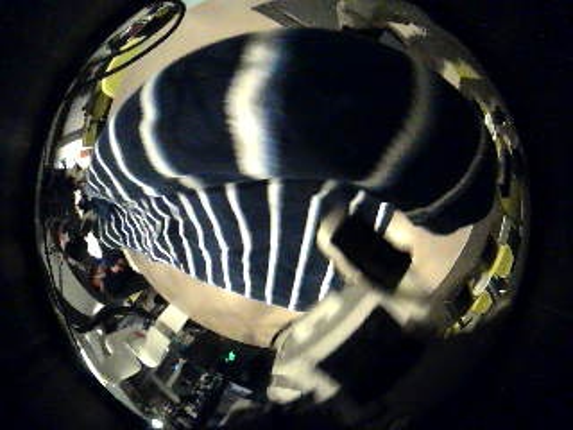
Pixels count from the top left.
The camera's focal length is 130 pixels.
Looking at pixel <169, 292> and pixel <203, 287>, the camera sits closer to pixel <203, 287>.
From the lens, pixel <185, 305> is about 264 mm away.
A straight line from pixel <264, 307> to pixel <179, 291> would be 220 mm long.
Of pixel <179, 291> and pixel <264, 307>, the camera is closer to pixel <264, 307>.
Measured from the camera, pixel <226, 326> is 245 mm away.
